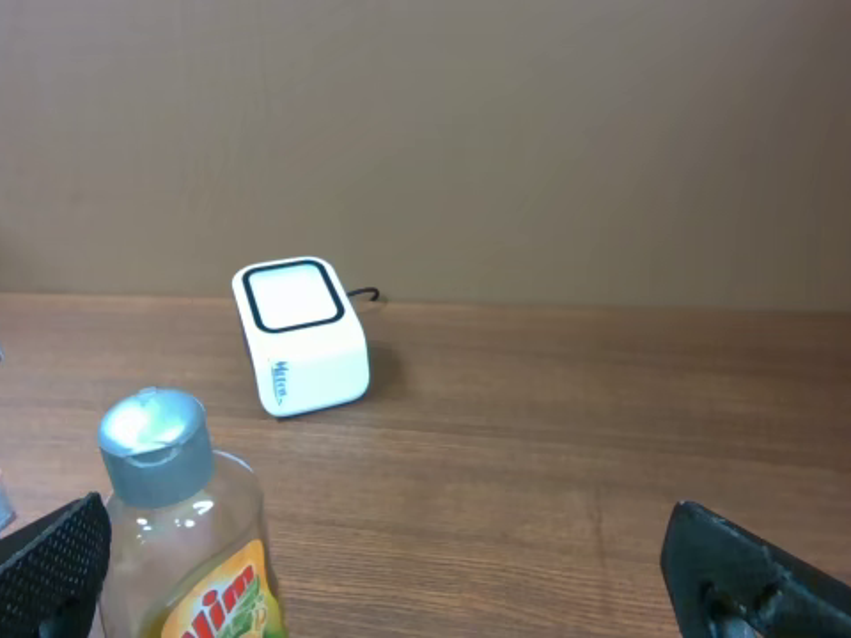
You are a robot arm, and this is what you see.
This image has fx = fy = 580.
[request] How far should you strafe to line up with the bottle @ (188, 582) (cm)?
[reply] 6.2 cm to the left
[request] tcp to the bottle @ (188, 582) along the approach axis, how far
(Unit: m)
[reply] roughly 0.057 m
